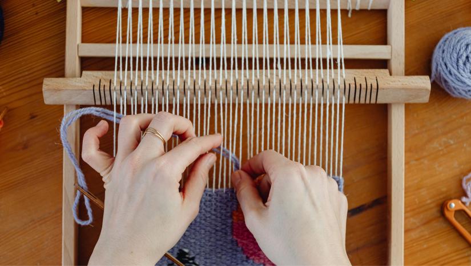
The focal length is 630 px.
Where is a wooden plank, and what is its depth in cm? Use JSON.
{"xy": [351, 87], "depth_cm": 62.8}
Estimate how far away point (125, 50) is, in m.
0.656
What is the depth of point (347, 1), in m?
0.662
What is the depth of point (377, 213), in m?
0.676
